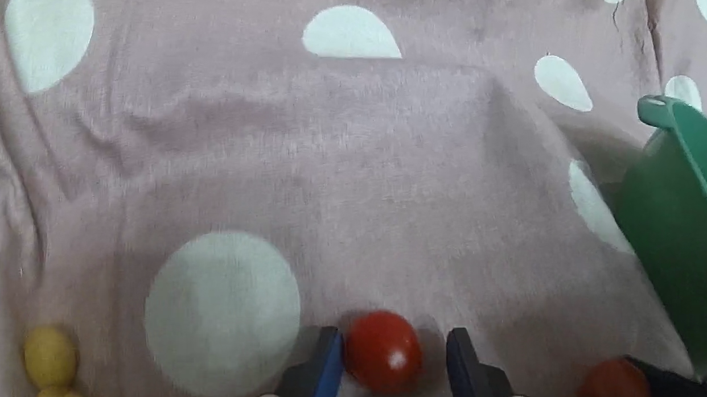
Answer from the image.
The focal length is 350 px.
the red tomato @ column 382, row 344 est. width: 1 in
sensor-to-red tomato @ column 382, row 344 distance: 4 in
